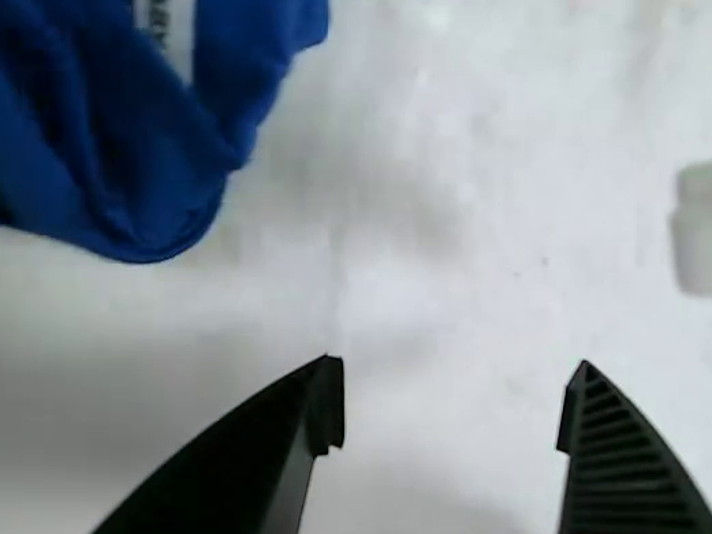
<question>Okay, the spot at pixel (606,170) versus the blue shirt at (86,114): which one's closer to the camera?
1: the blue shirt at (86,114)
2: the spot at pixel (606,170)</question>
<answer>1</answer>
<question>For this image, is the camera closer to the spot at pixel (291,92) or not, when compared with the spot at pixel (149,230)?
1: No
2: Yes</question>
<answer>1</answer>
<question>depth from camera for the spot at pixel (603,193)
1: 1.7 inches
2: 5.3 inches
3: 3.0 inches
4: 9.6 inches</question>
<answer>2</answer>
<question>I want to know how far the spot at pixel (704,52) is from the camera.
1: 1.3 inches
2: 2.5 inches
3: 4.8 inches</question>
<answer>3</answer>
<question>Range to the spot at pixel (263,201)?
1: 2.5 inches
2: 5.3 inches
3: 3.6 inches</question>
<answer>2</answer>
